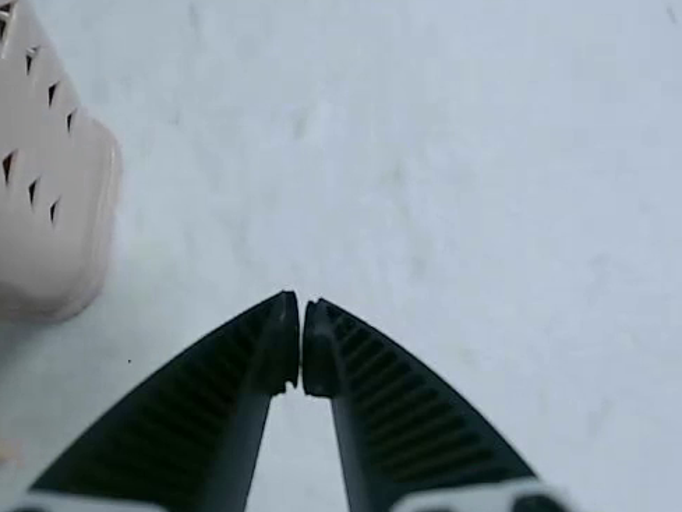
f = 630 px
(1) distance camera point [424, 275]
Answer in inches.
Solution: 9.2 inches
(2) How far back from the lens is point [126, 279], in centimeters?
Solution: 22.5 centimeters
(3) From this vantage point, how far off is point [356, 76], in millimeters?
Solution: 258 millimeters
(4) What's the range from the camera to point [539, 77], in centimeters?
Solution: 26.5 centimeters
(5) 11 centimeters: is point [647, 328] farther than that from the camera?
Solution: Yep
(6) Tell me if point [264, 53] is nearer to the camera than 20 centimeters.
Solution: Nope
